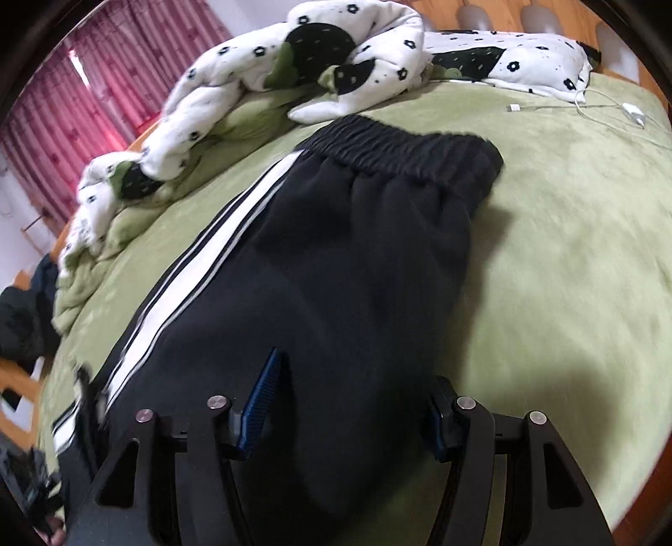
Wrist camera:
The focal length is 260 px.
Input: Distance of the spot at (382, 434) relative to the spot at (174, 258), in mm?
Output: 362 mm
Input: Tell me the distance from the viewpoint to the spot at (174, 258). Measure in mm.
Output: 322 mm
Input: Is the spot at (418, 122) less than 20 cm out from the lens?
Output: no
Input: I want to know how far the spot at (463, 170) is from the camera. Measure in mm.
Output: 121 mm
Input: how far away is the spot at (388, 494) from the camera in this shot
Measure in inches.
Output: 3.2 in
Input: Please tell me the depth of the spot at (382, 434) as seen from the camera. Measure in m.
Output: 0.093 m
